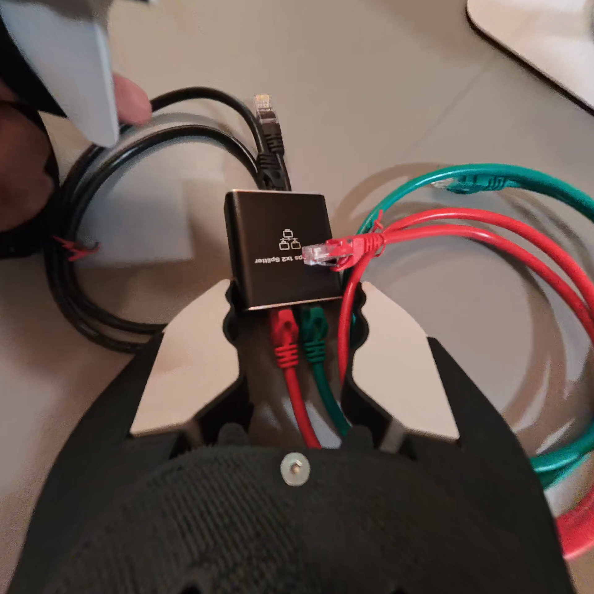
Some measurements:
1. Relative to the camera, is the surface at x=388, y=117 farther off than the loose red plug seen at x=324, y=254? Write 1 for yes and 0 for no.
1
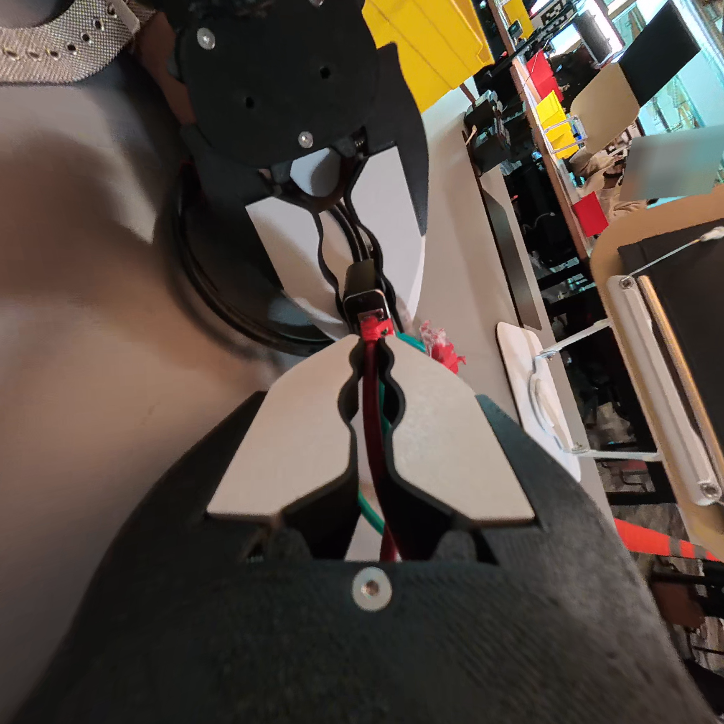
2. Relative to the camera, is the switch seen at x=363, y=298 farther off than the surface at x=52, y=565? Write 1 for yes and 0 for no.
1
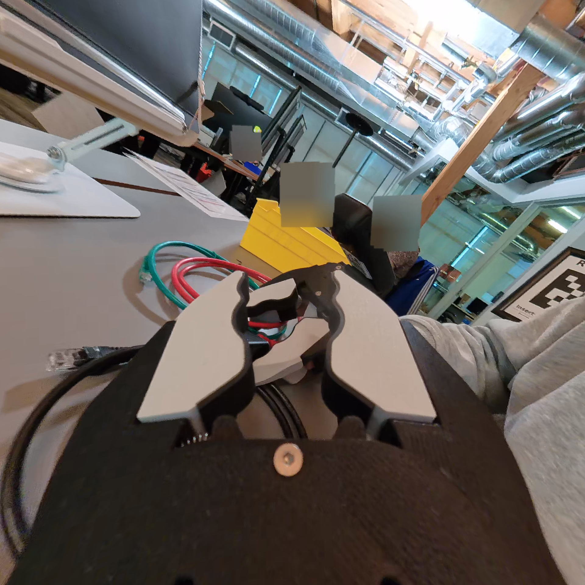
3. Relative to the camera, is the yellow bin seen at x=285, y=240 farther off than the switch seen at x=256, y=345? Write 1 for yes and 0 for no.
1
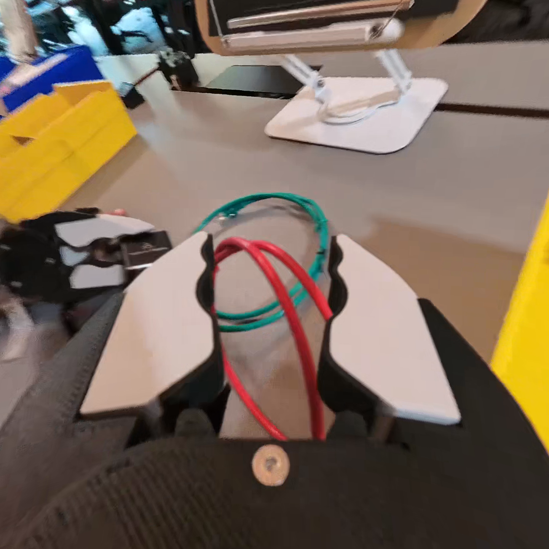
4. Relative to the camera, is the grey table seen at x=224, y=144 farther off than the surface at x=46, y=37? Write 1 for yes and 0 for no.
0
